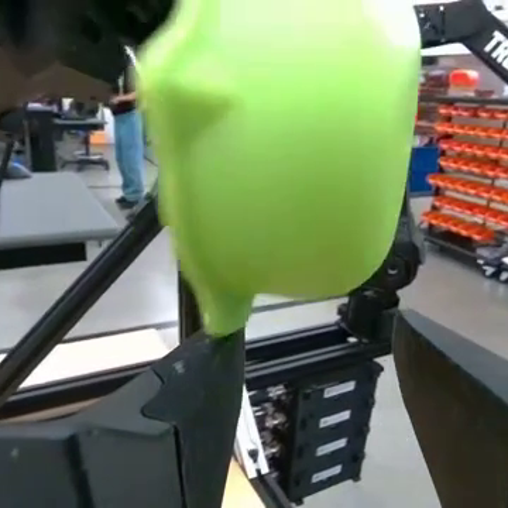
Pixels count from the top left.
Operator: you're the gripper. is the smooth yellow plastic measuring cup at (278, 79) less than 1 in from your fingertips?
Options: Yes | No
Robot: No
